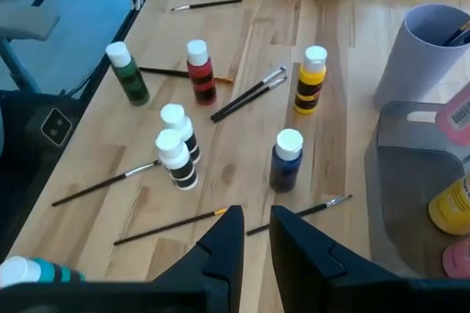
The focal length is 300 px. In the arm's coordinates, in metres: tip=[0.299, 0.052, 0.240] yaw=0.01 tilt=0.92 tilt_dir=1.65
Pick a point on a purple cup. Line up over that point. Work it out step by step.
Purple cup: at (420, 60)
Where the gripper would land: (264, 302)
Offset right in the picture ≈ 0.186 m
Offset up in the picture ≈ 0.229 m
Picture right, in the arm's axes = (cos(yaw), sin(yaw)) = (cos(0.01), sin(0.01)) = (1.000, 0.010)
Picture up, in the arm's axes = (-sin(yaw), cos(yaw)) = (-0.010, 1.000)
Move = offset right × picture right + offset up × picture up = 0.186 × (1.000, 0.010) + 0.229 × (-0.010, 1.000) = (0.184, 0.231) m
Goal = tip + move = (0.299, 0.052) + (0.184, 0.231) = (0.483, 0.283) m
Length of the move = √(0.184² + 0.231²) = 0.295 m
Lined up before moving (within 0.02 m)? 0.295 ≥ 0.02, so no
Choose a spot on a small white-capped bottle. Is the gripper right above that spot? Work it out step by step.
Small white-capped bottle: at (174, 154)
Where the gripper would land: (264, 302)
Offset right in the picture ≈ -0.088 m
Offset up in the picture ≈ 0.135 m
Picture right, in the arm's axes = (cos(yaw), sin(yaw)) = (cos(0.01), sin(0.01)) = (1.000, 0.010)
Picture up, in the arm's axes = (-sin(yaw), cos(yaw)) = (-0.010, 1.000)
Move = offset right × picture right + offset up × picture up = -0.088 × (1.000, 0.010) + 0.135 × (-0.010, 1.000) = (-0.089, 0.134) m
Goal = tip + move = (0.299, 0.052) + (-0.089, 0.134) = (0.210, 0.186) m
Length of the move = √((-0.089)² + 0.134²) = 0.161 m
Lined up (within 0.02 m)? 0.161 ≥ 0.02, so no
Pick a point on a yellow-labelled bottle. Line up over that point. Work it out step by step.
Yellow-labelled bottle: at (312, 69)
Where the gripper would land: (264, 302)
Offset right in the picture ≈ 0.073 m
Offset up in the picture ≈ 0.249 m
Picture right, in the arm's axes = (cos(yaw), sin(yaw)) = (cos(0.01), sin(0.01)) = (1.000, 0.010)
Picture up, in the arm's axes = (-sin(yaw), cos(yaw)) = (-0.010, 1.000)
Move = offset right × picture right + offset up × picture up = 0.073 × (1.000, 0.010) + 0.249 × (-0.010, 1.000) = (0.071, 0.250) m
Goal = tip + move = (0.299, 0.052) + (0.071, 0.250) = (0.370, 0.302) m
Length of the move = √(0.071² + 0.250²) = 0.260 m
Lined up before moving (within 0.02 m)? 0.260 ≥ 0.02, so no
